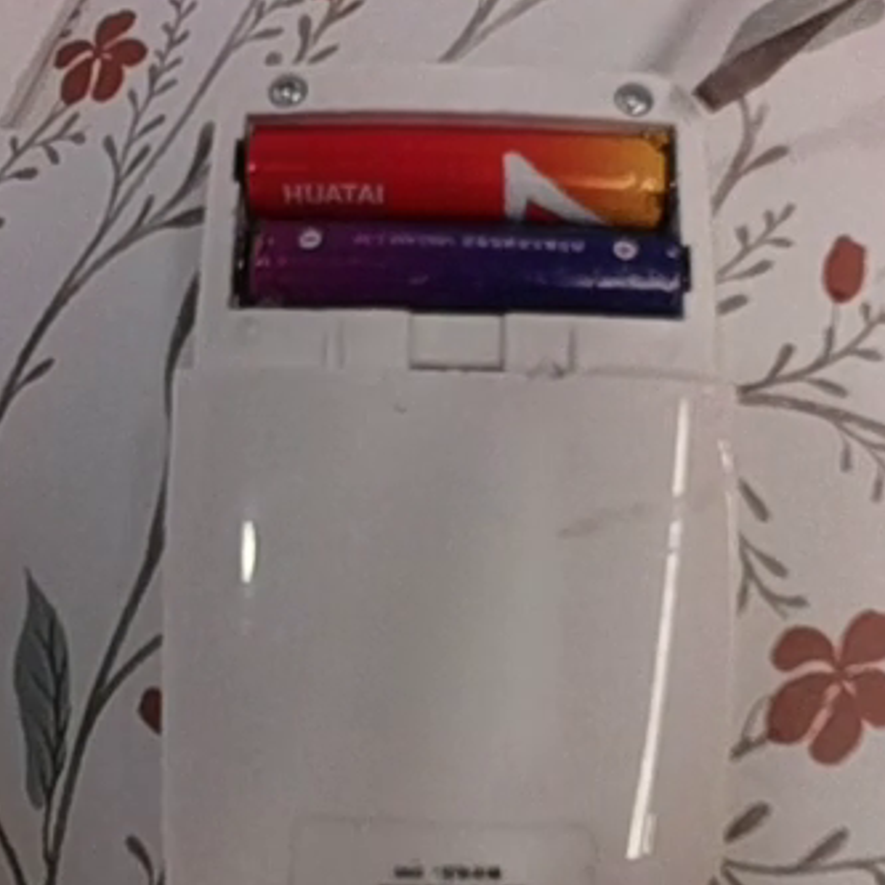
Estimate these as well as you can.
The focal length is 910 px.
Question: Figure out the length of the purple battery located at <304, 264>.
Answer: 1.7 inches

Question: For this image, determine the depth of the red-orange battery located at <309, 171>.
Answer: 3.4 inches

Question: From the camera, how far is the purple battery located at <304, 264>?
Answer: 3.4 inches

